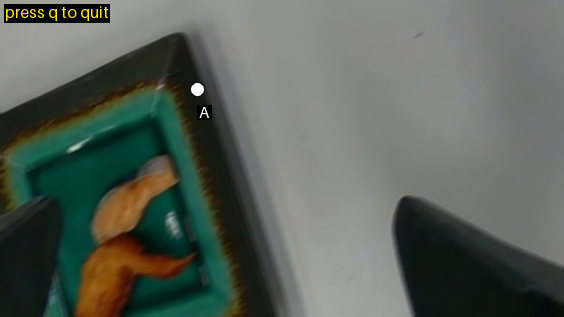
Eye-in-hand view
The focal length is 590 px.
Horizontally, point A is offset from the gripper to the left.
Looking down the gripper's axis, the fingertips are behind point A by 18.2 cm.
